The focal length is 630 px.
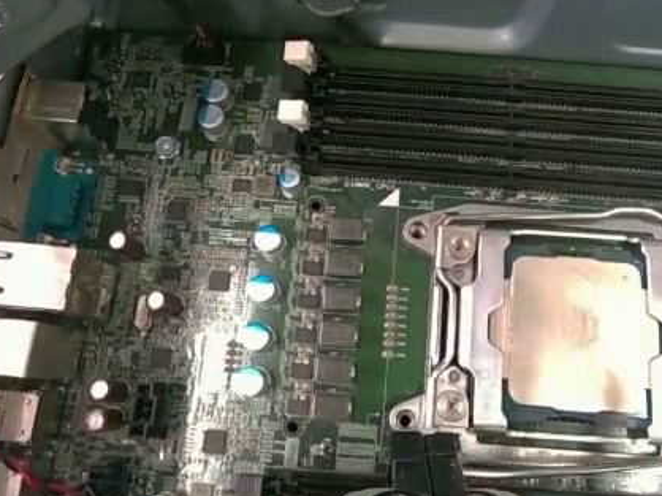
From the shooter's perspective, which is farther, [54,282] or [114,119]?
[114,119]

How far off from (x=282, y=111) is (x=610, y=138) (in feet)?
0.344

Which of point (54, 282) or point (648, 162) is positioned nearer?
point (54, 282)

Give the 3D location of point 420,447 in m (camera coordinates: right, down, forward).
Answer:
(0.021, 0.046, 0.146)

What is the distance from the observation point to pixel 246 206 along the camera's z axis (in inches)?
7.80

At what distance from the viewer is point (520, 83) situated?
0.197 meters

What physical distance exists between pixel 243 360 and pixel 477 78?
114 millimetres

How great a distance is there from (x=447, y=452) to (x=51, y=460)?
11.3 cm

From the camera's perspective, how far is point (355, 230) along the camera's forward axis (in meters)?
0.188

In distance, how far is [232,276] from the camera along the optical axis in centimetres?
19.4

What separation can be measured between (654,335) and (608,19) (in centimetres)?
9.5

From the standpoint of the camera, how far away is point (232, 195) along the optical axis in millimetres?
199

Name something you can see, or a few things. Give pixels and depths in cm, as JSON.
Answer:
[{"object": "motherboard", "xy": [195, 228], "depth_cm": 19.8}, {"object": "cpu cover", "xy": [577, 225], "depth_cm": 18.8}]

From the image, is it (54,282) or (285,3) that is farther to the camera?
(285,3)

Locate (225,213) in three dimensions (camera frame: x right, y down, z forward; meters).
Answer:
(-0.032, -0.011, 0.198)

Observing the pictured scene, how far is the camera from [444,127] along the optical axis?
0.651 feet

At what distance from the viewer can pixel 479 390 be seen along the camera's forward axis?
0.175 m

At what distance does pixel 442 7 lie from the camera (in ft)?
0.628
